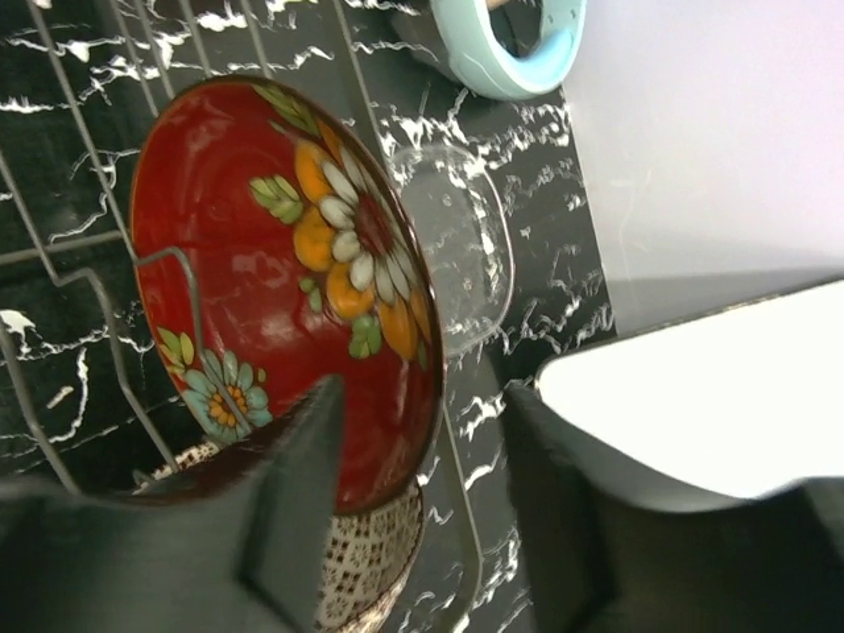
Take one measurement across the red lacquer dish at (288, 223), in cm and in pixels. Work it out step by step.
Real span ≈ 14.5 cm
Edge pixels: (207, 81), (367, 508)
Span in the image = √((367 − 207)² + (508 − 81)²) = 456 px
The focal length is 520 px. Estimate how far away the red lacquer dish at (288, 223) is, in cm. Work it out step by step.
Depth = focal length × real span / span in the image = 520 × 14.5 / 456 = 16.5 cm
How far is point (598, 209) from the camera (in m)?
0.555
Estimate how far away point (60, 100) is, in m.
0.220
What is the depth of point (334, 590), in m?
0.190
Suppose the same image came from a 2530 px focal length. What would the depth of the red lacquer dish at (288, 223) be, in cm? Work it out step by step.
Depth = focal length × real span / span in the image = 2530 × 14.5 / 456 = 80.4 cm
